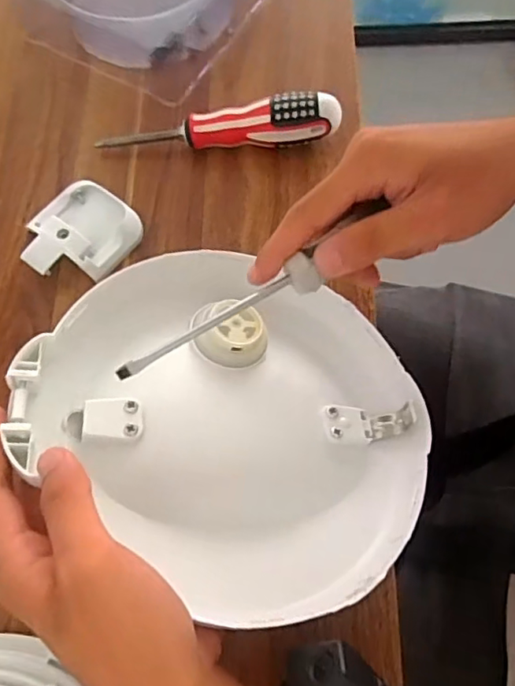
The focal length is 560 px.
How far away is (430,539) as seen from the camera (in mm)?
485

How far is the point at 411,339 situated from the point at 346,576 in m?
0.301

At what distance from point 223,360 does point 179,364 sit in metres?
0.025

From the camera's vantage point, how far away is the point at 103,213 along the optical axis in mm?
409

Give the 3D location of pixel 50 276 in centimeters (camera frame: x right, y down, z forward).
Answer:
(-14.8, -4.8, 40.1)

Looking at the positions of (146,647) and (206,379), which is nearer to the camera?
(146,647)

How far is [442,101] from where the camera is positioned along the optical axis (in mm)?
1485

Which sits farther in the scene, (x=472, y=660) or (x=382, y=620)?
(x=472, y=660)

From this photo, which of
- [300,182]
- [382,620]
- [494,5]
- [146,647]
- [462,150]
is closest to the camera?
[146,647]

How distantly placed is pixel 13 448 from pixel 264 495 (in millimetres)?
130

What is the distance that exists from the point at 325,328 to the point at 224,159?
0.554ft

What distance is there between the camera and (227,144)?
1.401 feet

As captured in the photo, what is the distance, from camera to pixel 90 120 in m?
0.464

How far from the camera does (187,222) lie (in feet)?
1.363

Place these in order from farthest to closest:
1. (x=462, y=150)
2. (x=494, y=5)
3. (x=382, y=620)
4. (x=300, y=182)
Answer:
(x=494, y=5), (x=300, y=182), (x=382, y=620), (x=462, y=150)

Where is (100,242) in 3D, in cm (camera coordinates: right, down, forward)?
(-11.2, -7.2, 40.0)

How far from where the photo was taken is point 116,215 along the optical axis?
1.337ft

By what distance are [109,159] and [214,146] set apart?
0.287 feet

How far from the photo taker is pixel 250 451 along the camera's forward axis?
1.013 ft

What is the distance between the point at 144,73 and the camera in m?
0.467

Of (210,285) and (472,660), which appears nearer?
(210,285)

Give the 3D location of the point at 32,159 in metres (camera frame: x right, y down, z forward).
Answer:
(-0.182, -0.148, 0.456)

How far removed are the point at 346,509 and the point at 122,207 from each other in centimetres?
26.4
